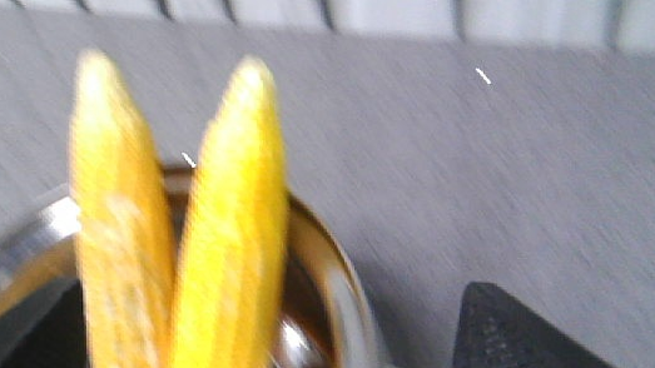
From the viewpoint of this photo, the corn seen at (124,239) is 31.2cm away.
To be in line with the corn seen at (124,239), the fingertips should slide 7.5cm left.
